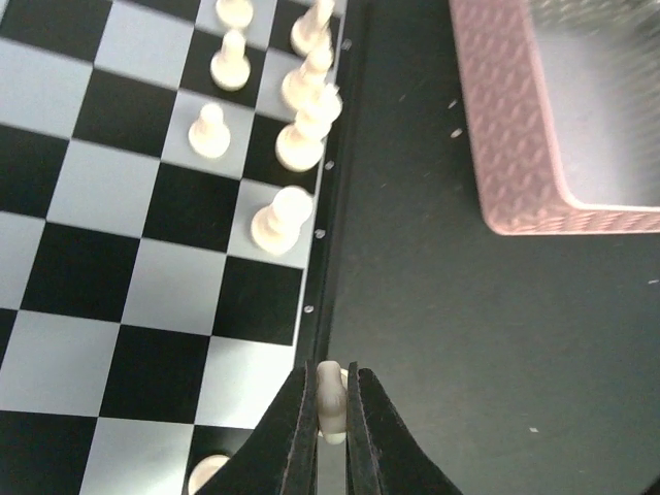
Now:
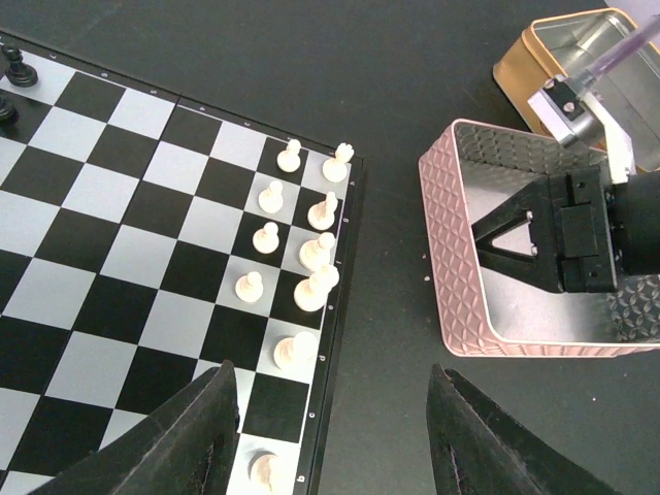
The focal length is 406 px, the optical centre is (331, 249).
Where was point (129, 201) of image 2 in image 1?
[4, 0]
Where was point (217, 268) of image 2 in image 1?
[159, 109]
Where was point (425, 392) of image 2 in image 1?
[454, 277]
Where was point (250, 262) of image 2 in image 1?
[208, 100]
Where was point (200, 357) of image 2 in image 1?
[144, 235]
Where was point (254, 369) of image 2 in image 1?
[224, 251]
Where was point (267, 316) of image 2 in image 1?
[239, 177]
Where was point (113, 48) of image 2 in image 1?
out of view
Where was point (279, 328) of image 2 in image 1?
[257, 194]
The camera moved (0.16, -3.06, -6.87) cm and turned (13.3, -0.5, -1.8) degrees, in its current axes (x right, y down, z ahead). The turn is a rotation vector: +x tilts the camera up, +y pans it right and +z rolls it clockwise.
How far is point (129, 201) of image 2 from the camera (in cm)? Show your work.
In image 1: (4, 0)
Lens distortion: small
With the camera's turn undone = (4, 0) rotated by (-13.3, 0.5, 1.8) degrees = (49, 108)
Shift in y = 108 − 201 = -93 px
Pixels from centre = 108 − 249 = -141 px
Depth = (focal length × move down − pixels from centre × move ahead) ÷ shift = (406 × (-3.06) − (-141) × (-6.87)) ÷ (-93) = (-1242.36 − 968.67) ÷ (-93) = -2211.03 ÷ (-93) = 23.8 cm
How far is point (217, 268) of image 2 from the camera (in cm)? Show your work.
In image 1: (159, 109)
Lens distortion: small
With the camera's turn undone = (159, 109) rotated by (-13.3, 0.5, 1.8) degrees = (175, 204)
Shift in y = 204 − 268 = -64 px
Pixels from centre = 204 − 249 = -45 px
Depth = (focal length × move down − pixels from centre × move ahead) ÷ shift = (406 × (-3.06) − (-45) × (-6.87)) ÷ (-64) = (-1242.36 − 309.15) ÷ (-64) = -1551.51 ÷ (-64) = 24.2 cm
